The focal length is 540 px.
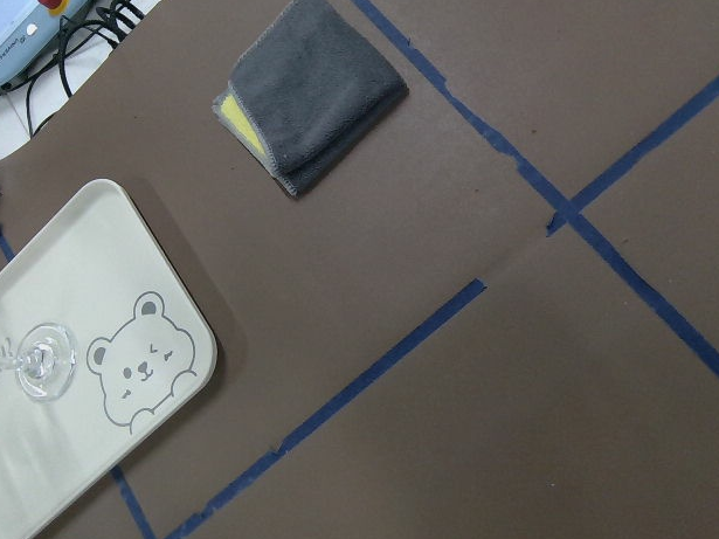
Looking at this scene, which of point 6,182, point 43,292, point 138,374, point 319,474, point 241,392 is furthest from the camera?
point 6,182

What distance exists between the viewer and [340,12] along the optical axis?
17.18 inches

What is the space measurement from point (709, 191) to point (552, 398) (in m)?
0.16

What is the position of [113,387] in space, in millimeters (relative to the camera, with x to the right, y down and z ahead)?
(-206, 99, 454)

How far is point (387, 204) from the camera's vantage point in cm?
39.8

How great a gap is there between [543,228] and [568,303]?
0.05 metres

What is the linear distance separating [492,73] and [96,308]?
1.248ft

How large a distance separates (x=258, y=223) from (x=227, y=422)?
0.16m

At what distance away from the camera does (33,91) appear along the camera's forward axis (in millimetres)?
710

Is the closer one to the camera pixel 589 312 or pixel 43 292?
pixel 589 312

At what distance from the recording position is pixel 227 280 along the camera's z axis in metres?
0.43

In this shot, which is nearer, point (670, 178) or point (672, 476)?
point (672, 476)

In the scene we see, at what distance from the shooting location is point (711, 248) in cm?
32.1

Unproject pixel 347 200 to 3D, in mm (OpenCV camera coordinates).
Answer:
(-9, -52, 410)

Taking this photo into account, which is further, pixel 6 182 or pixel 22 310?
pixel 6 182

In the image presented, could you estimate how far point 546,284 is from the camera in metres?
0.35

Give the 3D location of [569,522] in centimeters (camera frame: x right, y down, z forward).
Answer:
(12.6, 15.1, 32.2)

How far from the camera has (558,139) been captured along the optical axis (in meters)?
0.36

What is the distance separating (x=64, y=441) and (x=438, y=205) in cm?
37.3

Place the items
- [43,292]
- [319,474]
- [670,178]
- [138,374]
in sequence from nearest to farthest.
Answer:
[670,178], [319,474], [138,374], [43,292]

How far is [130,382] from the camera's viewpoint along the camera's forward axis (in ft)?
1.47

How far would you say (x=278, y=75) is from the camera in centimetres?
43.4

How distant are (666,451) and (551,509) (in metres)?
0.07
